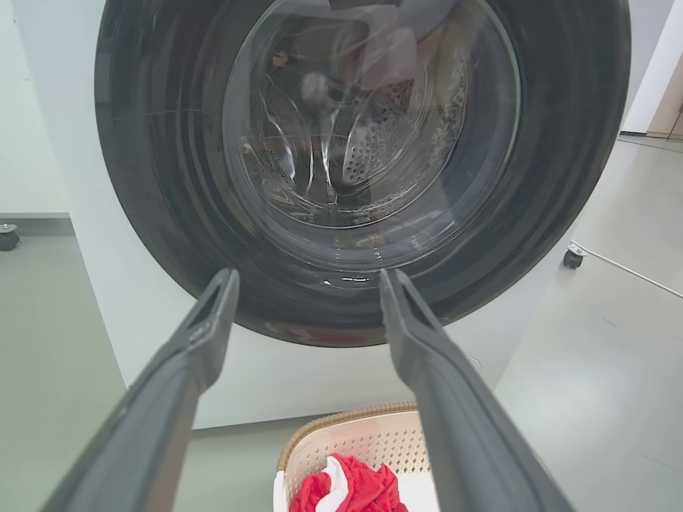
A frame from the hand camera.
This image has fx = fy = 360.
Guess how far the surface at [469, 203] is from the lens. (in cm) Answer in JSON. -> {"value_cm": 42.8}
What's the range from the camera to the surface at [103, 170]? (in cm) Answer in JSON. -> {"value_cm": 31.2}
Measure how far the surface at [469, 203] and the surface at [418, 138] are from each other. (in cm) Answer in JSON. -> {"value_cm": 9.5}
